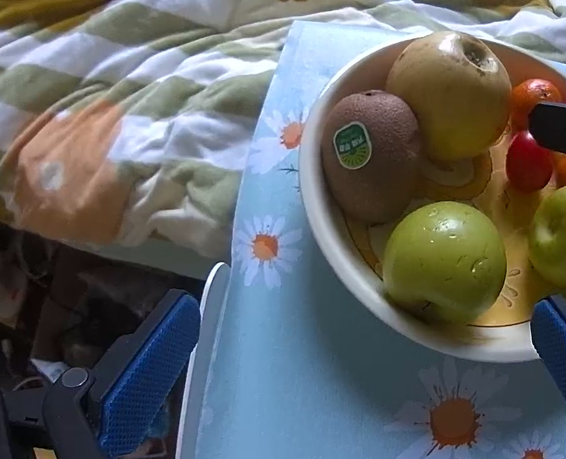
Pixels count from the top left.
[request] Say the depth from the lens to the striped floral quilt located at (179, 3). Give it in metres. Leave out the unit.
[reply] 0.532
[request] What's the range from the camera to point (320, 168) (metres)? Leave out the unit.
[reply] 0.188
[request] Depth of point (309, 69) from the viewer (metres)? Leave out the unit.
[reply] 0.254
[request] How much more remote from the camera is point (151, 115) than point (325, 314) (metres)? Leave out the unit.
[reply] 0.300
